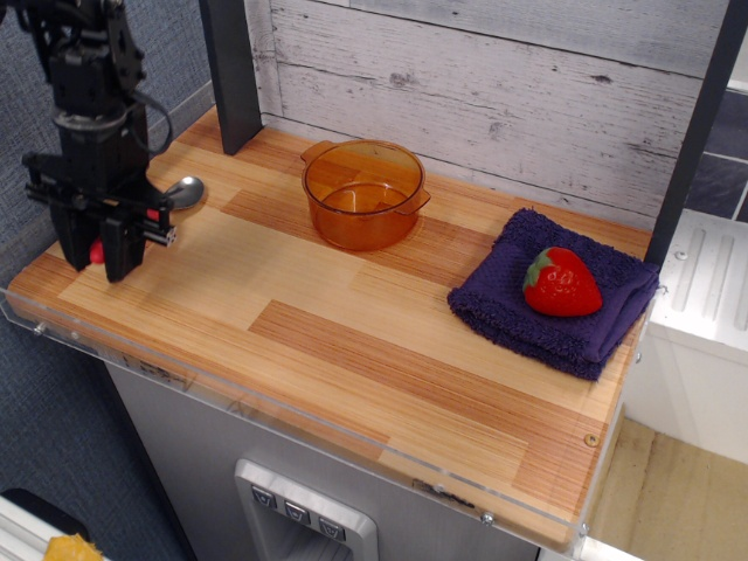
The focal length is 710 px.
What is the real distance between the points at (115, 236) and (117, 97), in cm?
8.3
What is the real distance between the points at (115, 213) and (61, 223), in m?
0.039
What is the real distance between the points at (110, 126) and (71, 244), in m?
0.094
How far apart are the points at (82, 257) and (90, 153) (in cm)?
8.7
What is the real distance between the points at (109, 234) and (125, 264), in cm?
2.5
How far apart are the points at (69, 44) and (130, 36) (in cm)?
3.3
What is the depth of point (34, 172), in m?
0.439
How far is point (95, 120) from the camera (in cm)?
39.2
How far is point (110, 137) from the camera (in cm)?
40.4
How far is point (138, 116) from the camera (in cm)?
42.3
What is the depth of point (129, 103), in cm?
41.8
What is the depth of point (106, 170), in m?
0.410
